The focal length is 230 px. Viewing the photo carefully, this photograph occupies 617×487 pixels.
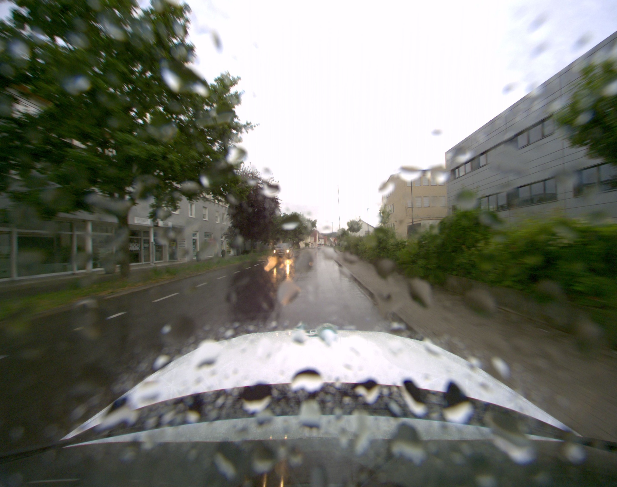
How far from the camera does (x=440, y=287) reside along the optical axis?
21.9 feet

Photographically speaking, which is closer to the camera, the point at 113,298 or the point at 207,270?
the point at 113,298

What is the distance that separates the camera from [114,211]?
880 cm

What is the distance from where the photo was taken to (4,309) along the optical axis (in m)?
4.76

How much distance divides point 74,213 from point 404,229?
3702 centimetres

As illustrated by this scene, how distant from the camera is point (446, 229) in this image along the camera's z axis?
637cm

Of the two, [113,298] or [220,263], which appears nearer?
[113,298]

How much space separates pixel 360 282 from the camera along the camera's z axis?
27.5 feet

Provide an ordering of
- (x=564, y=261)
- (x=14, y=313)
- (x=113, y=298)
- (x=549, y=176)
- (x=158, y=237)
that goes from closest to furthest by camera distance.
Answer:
(x=564, y=261)
(x=14, y=313)
(x=113, y=298)
(x=549, y=176)
(x=158, y=237)

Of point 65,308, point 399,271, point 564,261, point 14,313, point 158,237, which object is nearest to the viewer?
point 564,261

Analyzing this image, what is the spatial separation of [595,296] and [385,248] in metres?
9.26

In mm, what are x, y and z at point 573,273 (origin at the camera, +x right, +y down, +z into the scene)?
(3740, 450, 3316)

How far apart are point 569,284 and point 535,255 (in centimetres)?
57

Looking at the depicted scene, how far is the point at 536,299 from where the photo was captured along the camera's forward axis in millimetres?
3781

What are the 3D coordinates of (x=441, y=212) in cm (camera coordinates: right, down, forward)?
(1983, -452, 3564)

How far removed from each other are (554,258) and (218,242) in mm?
30600

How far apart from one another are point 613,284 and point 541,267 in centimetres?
93

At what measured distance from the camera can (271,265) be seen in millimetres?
35045

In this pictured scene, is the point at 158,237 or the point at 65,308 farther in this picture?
the point at 158,237

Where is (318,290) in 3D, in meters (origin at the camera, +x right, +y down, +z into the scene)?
(0.18, 1.51, 7.30)

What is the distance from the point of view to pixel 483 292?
500cm

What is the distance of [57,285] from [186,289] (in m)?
6.51

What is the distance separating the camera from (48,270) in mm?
13189
